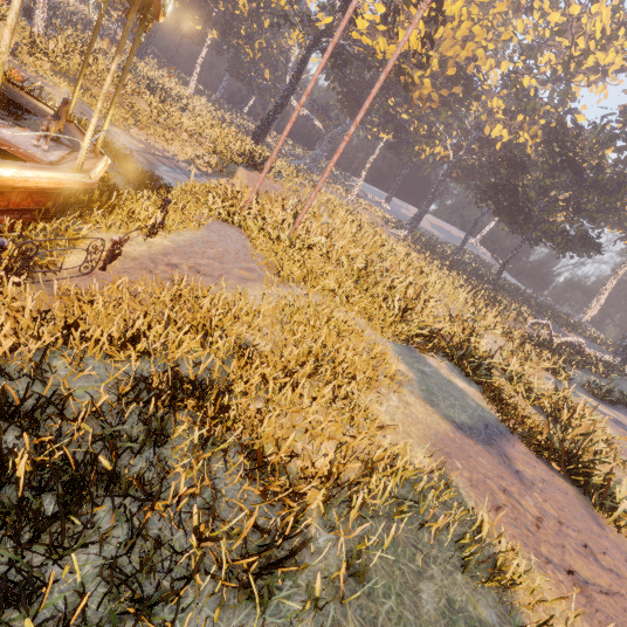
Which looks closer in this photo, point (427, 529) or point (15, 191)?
point (427, 529)

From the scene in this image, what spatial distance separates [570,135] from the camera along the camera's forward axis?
35.8m

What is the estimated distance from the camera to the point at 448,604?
3688mm

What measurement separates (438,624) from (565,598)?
205 centimetres

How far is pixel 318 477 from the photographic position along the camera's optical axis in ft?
13.6

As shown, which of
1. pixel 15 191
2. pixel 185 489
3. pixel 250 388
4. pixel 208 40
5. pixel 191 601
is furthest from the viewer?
pixel 208 40

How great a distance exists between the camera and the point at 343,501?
4141mm

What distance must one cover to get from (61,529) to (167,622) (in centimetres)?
105

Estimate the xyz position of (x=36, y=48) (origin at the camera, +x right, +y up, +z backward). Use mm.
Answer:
(-15861, 15261, -22334)

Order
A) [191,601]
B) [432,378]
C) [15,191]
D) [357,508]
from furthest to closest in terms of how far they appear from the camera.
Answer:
[432,378] → [15,191] → [357,508] → [191,601]

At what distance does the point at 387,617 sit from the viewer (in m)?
3.27

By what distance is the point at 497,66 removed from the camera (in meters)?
42.5

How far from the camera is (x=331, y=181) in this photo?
221 feet

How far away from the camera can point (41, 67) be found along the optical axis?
21905 mm

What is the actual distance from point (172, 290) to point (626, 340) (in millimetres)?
37853

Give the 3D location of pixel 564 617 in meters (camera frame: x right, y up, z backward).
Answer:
(3.07, -3.70, -4.43)

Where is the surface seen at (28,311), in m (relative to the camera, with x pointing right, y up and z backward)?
(-3.86, 0.02, -5.31)

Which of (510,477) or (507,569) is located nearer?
(507,569)

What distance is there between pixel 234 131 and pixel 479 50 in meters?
21.7

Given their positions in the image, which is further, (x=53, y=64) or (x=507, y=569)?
(x=53, y=64)

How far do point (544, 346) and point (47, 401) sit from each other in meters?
25.9

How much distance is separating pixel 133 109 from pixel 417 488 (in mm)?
28494

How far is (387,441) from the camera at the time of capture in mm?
5170
